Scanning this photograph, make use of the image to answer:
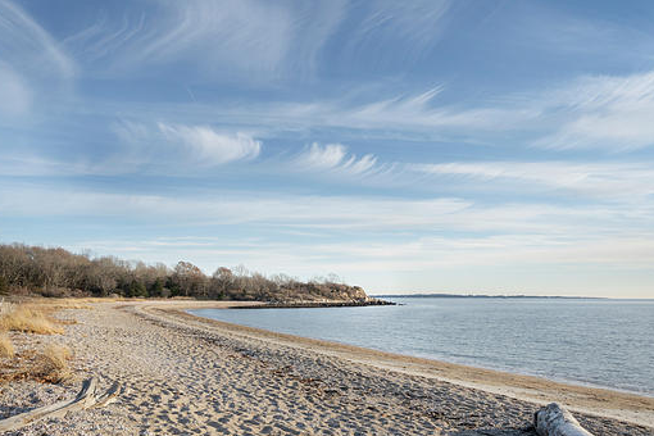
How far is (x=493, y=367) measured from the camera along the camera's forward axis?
20.2 metres

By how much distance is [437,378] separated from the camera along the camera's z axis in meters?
14.4

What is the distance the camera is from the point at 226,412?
319 inches

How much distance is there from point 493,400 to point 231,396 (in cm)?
618

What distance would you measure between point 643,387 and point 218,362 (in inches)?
585

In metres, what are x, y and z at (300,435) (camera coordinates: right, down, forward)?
(-0.42, 3.45, 7.11)

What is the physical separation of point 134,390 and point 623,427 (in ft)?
32.4

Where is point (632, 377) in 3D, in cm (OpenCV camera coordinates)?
(1220, 650, 1843)

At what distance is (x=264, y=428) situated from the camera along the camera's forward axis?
7.29 metres

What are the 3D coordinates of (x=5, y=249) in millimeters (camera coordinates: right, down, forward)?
(-53114, 5738, 77338)

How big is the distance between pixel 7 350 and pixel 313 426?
788 centimetres

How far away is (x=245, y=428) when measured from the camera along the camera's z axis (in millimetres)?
7194

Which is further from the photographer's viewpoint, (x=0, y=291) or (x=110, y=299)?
(x=110, y=299)

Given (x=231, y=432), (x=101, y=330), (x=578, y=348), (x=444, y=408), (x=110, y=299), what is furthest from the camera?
(x=110, y=299)

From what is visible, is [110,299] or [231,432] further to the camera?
[110,299]

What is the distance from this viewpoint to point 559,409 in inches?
322

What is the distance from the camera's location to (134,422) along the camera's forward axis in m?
6.87

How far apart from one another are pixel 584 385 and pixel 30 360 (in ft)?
56.8

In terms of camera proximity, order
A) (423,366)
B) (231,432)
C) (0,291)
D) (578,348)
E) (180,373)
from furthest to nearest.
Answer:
(0,291) → (578,348) → (423,366) → (180,373) → (231,432)

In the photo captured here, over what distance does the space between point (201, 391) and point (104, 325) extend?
18530mm

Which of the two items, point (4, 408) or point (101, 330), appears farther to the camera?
point (101, 330)

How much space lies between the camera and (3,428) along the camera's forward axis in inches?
231

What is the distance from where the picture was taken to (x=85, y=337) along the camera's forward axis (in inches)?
700
